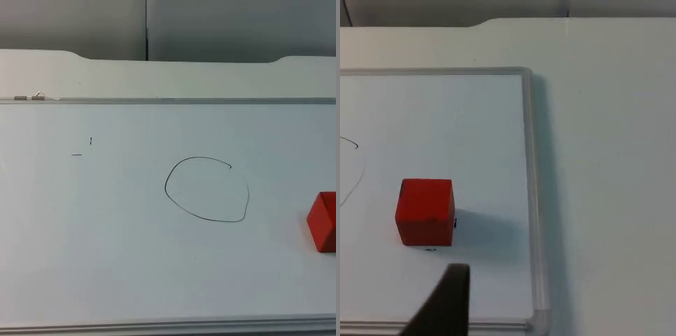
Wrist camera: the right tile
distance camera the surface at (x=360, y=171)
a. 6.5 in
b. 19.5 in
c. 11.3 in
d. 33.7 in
b. 19.5 in
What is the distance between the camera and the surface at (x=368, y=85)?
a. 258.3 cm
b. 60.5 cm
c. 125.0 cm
b. 60.5 cm
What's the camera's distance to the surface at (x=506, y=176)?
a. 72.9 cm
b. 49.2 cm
b. 49.2 cm
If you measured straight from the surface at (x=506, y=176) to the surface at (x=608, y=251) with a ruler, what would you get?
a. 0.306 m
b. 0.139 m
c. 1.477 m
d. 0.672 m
b. 0.139 m
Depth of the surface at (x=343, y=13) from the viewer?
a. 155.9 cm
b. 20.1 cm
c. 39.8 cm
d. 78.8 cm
d. 78.8 cm
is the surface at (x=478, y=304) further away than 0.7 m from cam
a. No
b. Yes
a. No
